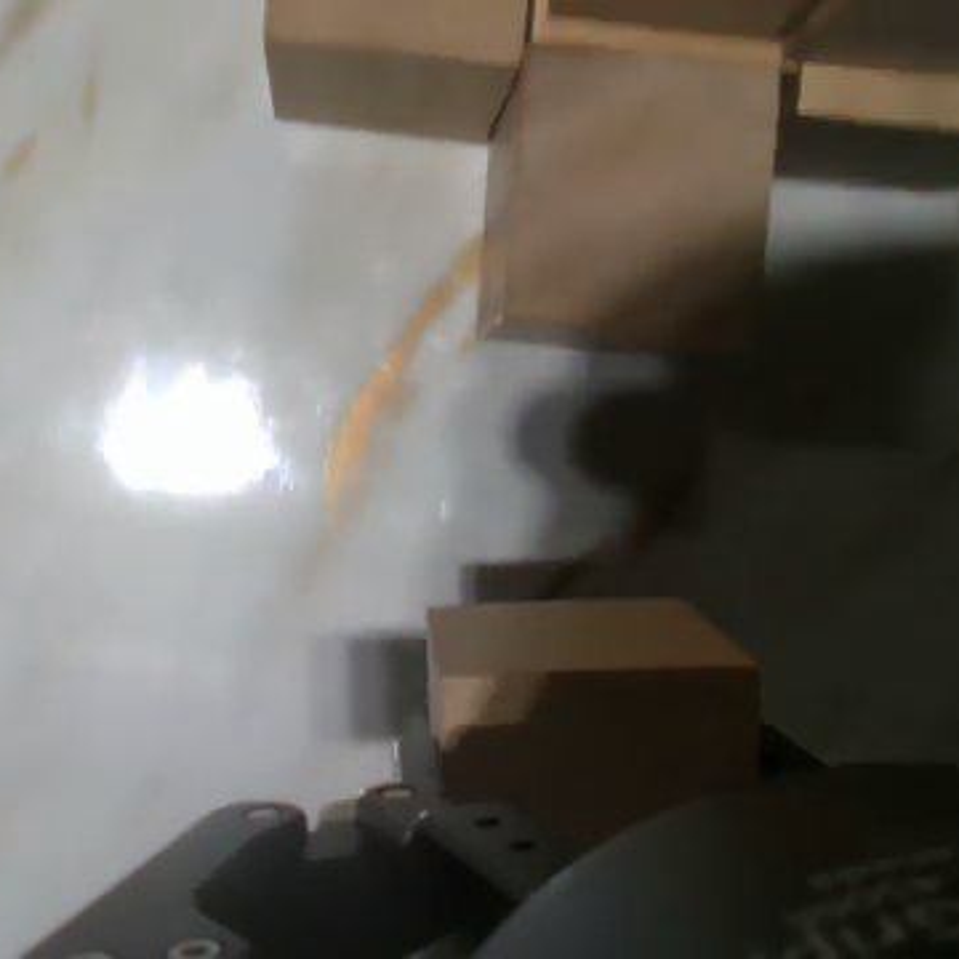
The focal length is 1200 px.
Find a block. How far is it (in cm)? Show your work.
Pixel: (387, 65)
Endpoints: (270, 71), (518, 71)
Size in pixels = 518 - 270 = 248 px
Real size ≈ 5.8 cm
Distance = focal length × real size / size in pixels = 1200 × 5.8 / 248 = 28.1 cm
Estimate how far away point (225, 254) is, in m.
0.33
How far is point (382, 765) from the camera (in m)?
0.33
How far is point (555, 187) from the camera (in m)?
0.27
